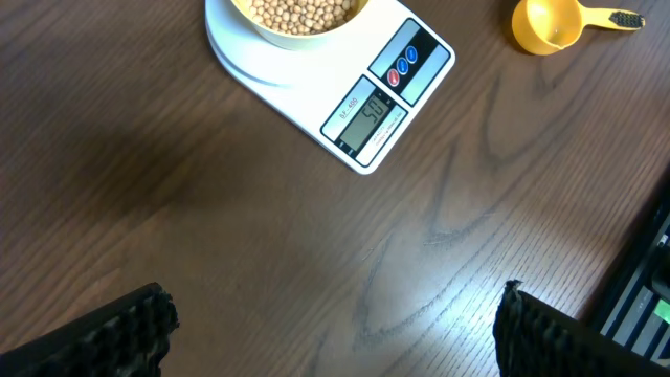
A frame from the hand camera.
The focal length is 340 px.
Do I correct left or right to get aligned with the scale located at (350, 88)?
right

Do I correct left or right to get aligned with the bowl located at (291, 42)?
left

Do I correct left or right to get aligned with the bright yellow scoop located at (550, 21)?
right

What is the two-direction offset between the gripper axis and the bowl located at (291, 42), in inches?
1.4 in to the left; 2.3 in up

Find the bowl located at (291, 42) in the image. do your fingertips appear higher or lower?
lower

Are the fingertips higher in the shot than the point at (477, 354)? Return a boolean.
true

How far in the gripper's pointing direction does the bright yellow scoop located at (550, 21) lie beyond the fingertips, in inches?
12.1 in

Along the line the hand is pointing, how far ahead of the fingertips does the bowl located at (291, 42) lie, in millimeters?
215 mm

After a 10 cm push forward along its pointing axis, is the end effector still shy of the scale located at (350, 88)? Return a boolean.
true

